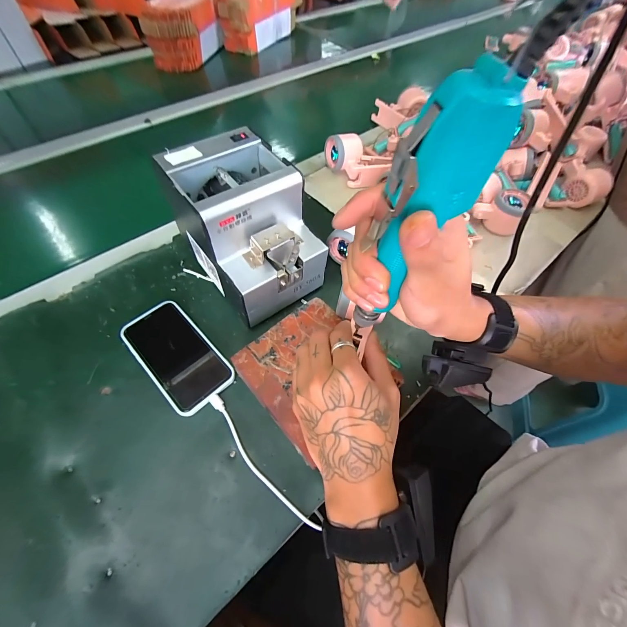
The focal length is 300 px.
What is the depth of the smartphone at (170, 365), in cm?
35.9
